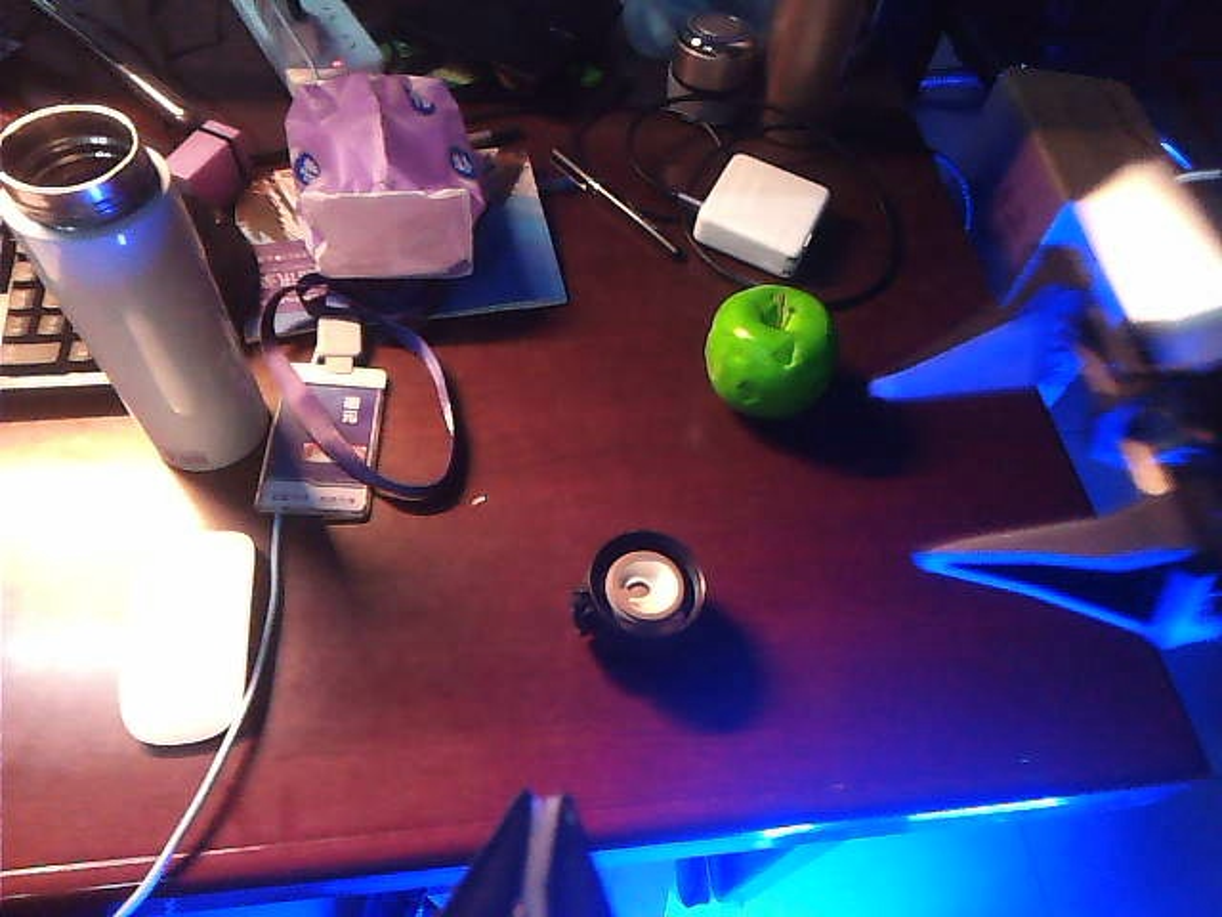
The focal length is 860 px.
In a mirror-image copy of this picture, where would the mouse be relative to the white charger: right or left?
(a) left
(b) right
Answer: b
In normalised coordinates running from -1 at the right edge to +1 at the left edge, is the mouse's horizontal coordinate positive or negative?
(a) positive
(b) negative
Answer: a
